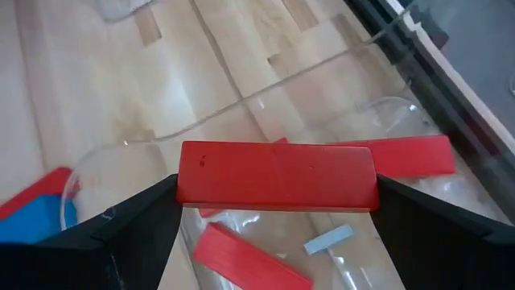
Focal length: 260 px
[request] From the wrist cam's point of view, where is the red block near [260, 176] relative to the gripper's aim, horizontally and vertically?
[reply] left: 9 millimeters, up: 11 millimeters
